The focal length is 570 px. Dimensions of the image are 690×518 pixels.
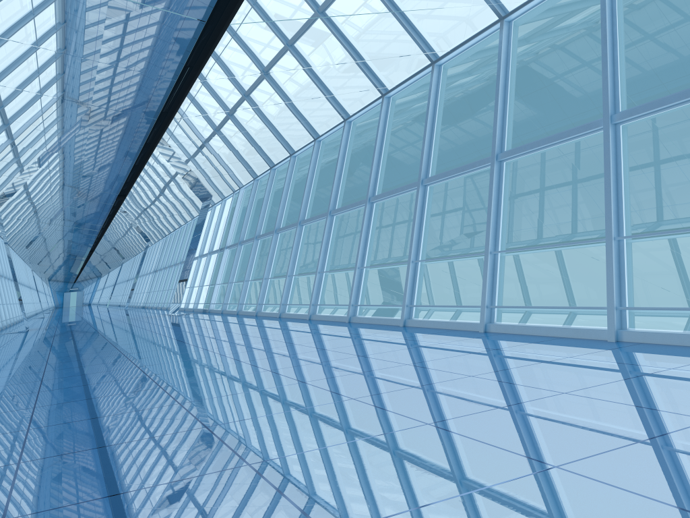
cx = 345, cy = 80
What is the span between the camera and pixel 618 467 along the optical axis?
225cm

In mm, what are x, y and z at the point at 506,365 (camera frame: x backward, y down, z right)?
(-4677, 2333, 1323)

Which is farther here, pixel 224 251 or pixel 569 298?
pixel 569 298

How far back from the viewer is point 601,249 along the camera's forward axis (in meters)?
48.4

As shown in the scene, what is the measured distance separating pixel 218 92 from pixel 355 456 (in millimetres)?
6646

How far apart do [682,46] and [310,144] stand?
52.5 metres

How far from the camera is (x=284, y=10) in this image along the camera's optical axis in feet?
20.9

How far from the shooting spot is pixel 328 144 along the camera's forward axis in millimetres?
38718

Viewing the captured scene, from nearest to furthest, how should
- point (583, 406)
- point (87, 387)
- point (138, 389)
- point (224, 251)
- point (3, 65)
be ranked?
point (583, 406) < point (138, 389) < point (87, 387) < point (3, 65) < point (224, 251)

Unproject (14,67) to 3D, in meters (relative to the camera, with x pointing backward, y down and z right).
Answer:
(-8.00, -0.20, -4.64)

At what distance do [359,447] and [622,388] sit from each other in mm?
1814

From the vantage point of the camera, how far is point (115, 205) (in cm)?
1894

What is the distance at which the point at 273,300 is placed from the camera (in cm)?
3036

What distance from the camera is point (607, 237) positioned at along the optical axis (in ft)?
19.3

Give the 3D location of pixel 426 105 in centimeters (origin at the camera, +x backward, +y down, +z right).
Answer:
(-4575, 196, 651)

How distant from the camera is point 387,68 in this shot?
1024 cm

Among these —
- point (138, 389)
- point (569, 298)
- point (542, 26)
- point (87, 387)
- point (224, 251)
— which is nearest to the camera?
point (138, 389)

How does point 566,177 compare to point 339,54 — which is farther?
point 566,177

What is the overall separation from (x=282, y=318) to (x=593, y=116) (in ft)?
153

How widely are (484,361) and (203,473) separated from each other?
120 inches

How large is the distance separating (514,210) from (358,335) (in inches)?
1598

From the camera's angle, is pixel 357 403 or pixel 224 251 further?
pixel 224 251

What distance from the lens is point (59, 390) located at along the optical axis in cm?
550
